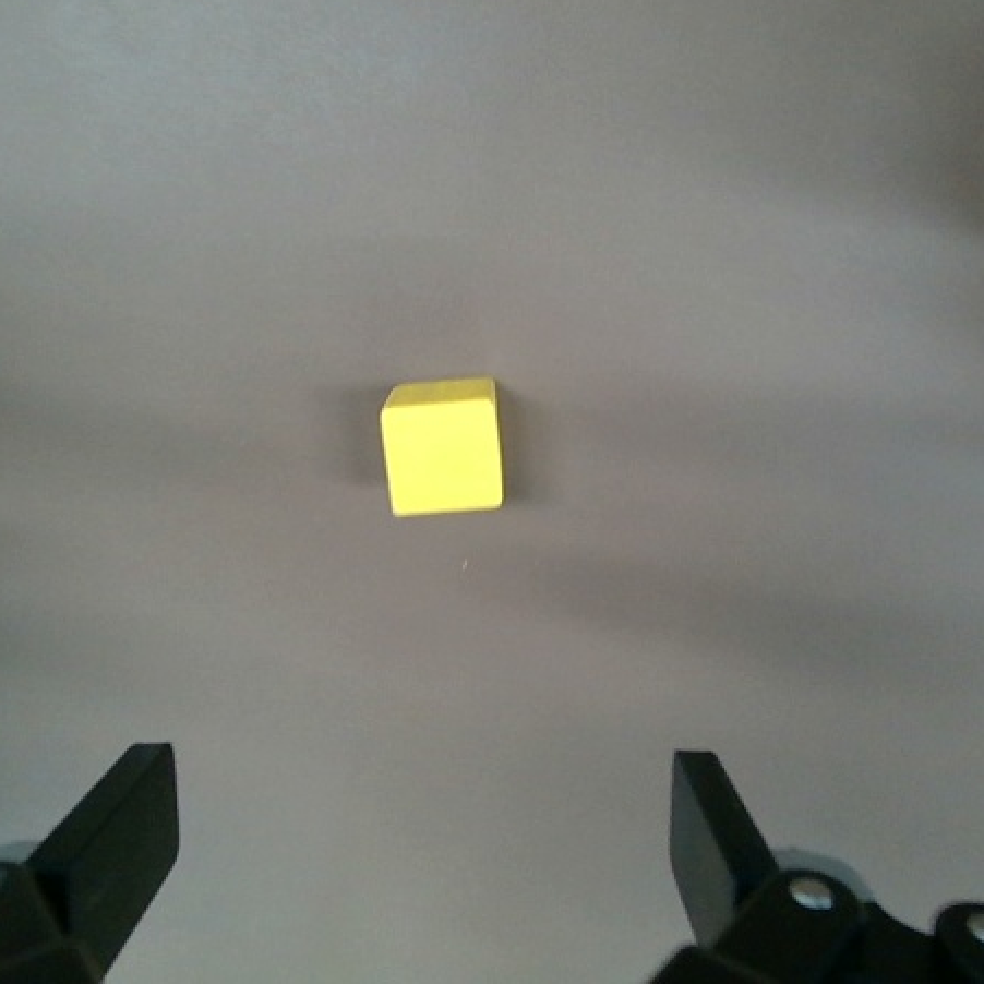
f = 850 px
What's the along-axis gap between the gripper tips and the block at <441, 448> in inches? No need to be exact. Write numbers in words.
=> Eight inches.
